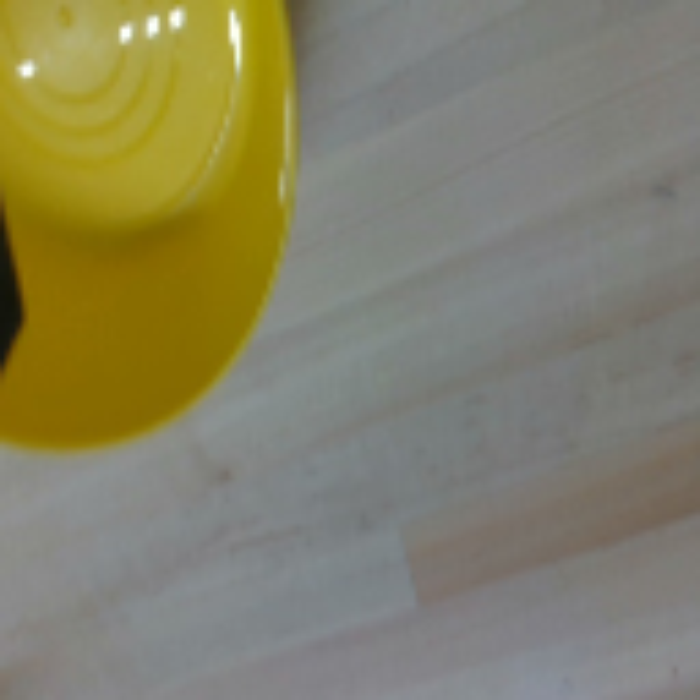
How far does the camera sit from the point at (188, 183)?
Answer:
Roughly 182 mm.
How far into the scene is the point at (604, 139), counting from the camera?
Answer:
Roughly 183 mm.
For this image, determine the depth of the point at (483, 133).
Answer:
Roughly 182 mm.
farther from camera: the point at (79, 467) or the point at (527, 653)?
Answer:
The point at (527, 653).
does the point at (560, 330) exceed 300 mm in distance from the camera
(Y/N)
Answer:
N.
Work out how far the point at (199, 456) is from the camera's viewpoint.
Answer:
Roughly 229 mm.
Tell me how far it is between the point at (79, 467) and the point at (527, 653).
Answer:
Roughly 184 mm.
